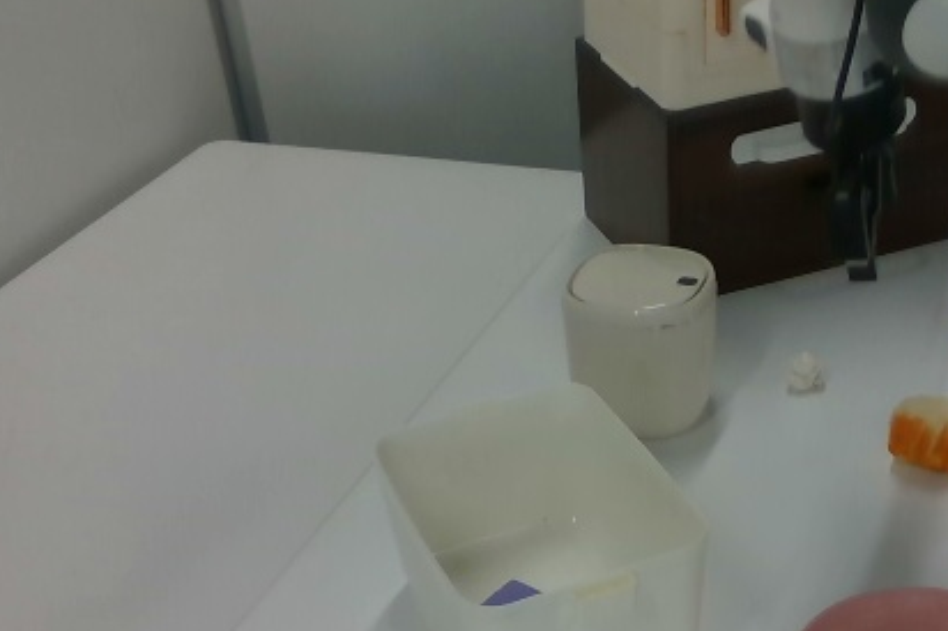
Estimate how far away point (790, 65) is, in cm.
95.6
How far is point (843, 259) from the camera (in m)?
1.04
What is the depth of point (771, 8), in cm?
93.9
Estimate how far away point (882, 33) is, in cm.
82.7
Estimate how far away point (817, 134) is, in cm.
100.1
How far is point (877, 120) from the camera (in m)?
0.98
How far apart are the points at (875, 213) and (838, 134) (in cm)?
7.4
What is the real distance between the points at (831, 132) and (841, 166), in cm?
3.1
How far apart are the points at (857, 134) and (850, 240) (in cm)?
8.7
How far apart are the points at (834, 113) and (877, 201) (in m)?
0.08
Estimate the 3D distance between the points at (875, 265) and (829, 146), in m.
0.11
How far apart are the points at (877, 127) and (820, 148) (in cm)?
4.5
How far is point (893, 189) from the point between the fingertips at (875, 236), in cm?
4.5
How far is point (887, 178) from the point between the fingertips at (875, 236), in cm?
4.8
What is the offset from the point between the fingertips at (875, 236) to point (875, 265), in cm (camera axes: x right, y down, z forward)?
-0.9, 3.1, -4.3
